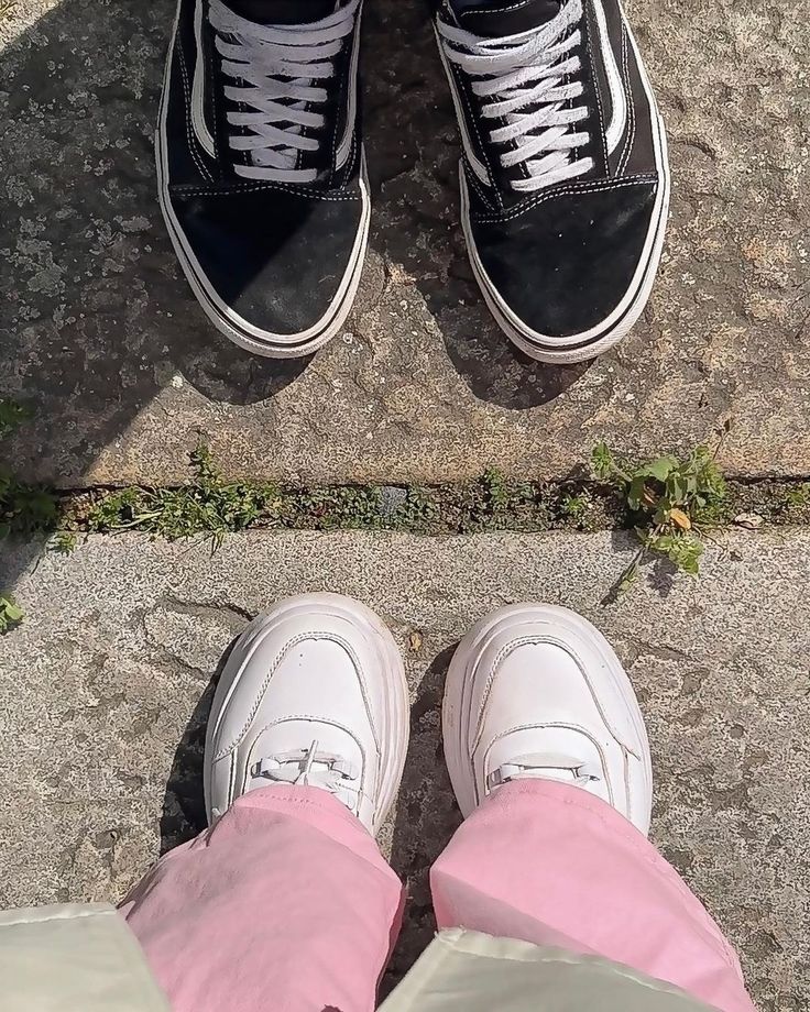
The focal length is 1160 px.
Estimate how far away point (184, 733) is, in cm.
61.6
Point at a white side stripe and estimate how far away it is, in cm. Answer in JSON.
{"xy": [461, 118], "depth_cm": 59.1}
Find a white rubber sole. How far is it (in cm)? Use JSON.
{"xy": [627, 303], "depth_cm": 58.7}
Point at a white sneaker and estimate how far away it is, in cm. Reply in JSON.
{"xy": [310, 708], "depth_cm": 60.3}
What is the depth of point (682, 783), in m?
0.608
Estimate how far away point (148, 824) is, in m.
0.613
